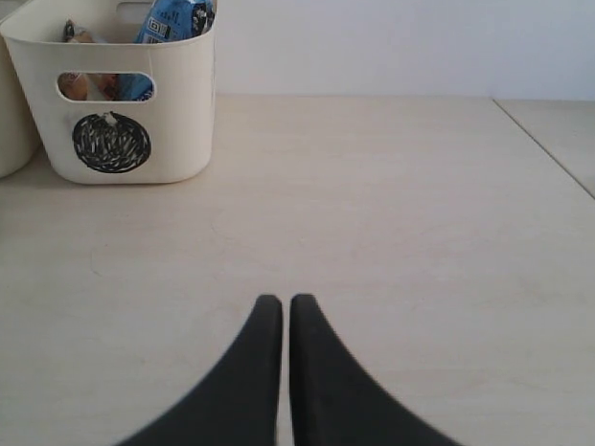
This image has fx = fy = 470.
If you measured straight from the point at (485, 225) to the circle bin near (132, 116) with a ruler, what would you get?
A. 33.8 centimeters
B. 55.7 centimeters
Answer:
A. 33.8 centimeters
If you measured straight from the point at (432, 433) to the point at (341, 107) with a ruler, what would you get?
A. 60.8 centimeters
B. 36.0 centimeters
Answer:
A. 60.8 centimeters
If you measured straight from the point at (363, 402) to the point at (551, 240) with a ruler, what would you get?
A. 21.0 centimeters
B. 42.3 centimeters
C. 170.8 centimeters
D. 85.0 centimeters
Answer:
B. 42.3 centimeters
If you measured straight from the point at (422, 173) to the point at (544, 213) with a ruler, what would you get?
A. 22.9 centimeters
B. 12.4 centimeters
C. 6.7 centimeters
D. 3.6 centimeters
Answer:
B. 12.4 centimeters
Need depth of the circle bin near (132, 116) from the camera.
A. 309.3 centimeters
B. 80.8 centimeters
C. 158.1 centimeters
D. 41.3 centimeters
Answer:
D. 41.3 centimeters
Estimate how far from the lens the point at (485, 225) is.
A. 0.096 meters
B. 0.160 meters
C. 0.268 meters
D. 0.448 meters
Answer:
D. 0.448 meters
